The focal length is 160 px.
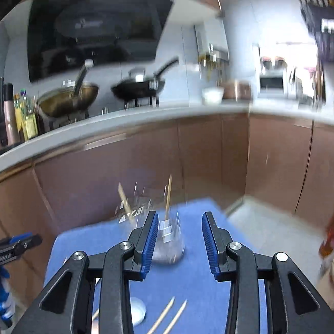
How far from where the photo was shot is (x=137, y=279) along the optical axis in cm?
6.5

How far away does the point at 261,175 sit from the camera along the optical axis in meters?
0.96

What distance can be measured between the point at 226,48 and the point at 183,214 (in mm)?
1631

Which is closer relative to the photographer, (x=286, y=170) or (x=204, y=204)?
(x=204, y=204)

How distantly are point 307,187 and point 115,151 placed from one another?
105.6 centimetres

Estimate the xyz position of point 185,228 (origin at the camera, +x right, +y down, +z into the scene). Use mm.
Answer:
(54, 185, 450)

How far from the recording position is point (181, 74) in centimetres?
121.3

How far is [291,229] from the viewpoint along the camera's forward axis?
0.79 meters

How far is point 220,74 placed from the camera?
56.16 inches

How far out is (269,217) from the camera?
0.96 meters

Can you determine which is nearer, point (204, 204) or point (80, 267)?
point (80, 267)

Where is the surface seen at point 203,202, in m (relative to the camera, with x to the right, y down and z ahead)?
(0.133, 0.129, 0.563)

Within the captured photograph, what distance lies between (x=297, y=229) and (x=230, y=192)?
23.65 inches

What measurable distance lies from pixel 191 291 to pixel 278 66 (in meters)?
1.65

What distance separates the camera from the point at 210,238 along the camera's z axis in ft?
0.28

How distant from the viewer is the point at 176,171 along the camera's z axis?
711 mm

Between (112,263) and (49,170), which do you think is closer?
(112,263)
